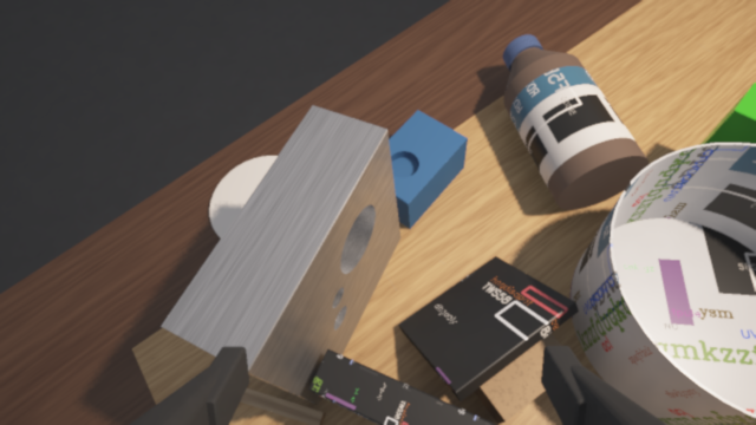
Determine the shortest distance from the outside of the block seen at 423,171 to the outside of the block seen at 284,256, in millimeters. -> 10 millimetres
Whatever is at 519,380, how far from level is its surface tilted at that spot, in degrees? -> 0 deg
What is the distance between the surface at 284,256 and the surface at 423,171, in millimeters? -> 148 millimetres
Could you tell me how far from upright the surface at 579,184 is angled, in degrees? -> 0 deg
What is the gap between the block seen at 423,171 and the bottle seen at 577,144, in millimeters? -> 43 millimetres
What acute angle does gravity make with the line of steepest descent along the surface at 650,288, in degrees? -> 90 deg
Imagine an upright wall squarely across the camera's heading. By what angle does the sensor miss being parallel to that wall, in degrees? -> 61 deg
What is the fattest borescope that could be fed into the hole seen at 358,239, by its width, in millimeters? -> 40 millimetres
